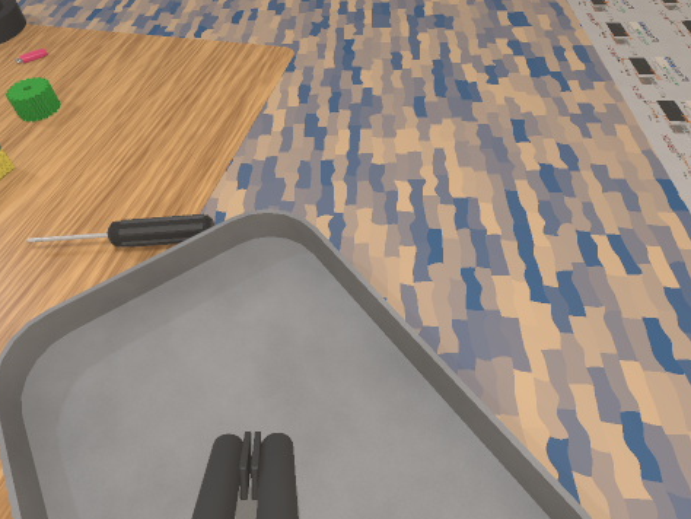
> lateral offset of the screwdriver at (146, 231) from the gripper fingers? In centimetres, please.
Left 8 centimetres.
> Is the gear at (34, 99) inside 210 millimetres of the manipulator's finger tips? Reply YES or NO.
NO.
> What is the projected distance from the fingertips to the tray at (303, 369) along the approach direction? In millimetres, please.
99 millimetres.
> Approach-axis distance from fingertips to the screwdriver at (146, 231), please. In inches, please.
6 inches.
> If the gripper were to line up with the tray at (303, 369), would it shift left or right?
Right.
